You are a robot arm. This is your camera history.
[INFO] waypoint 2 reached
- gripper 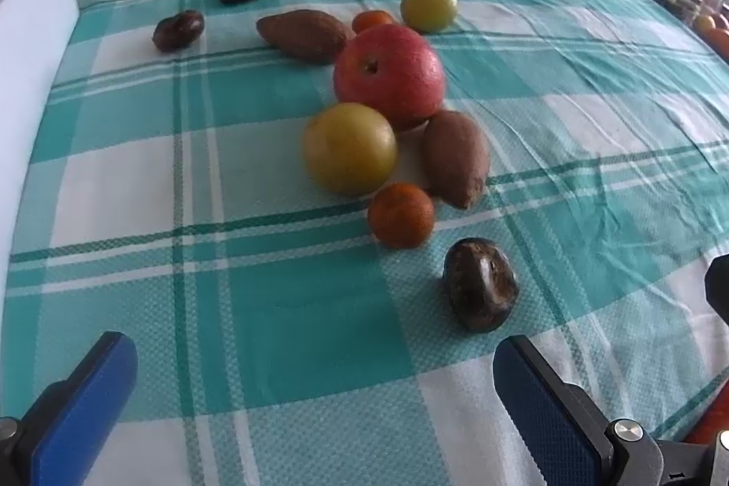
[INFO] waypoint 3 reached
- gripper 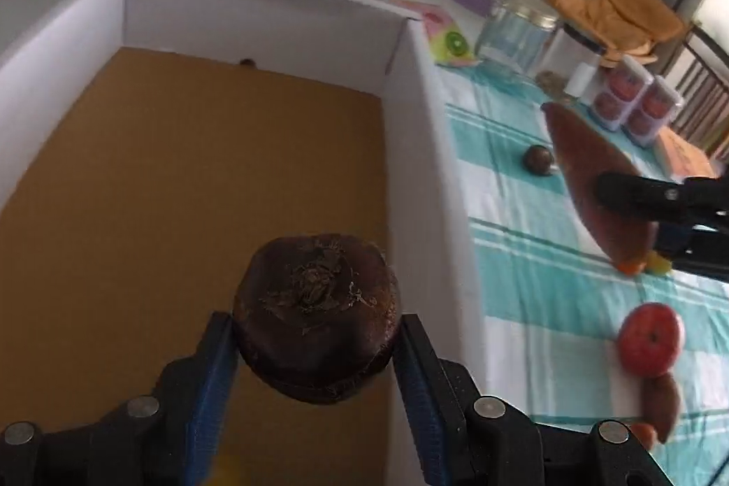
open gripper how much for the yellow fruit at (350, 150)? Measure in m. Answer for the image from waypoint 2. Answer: 0.049m
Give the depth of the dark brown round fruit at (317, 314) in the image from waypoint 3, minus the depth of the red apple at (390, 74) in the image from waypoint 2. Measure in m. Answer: -0.120m
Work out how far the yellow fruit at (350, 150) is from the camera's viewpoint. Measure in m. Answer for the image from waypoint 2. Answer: 0.207m
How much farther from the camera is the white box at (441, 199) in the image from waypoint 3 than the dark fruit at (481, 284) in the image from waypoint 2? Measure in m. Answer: 0.060m
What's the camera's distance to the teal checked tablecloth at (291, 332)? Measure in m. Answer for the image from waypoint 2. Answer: 0.187m
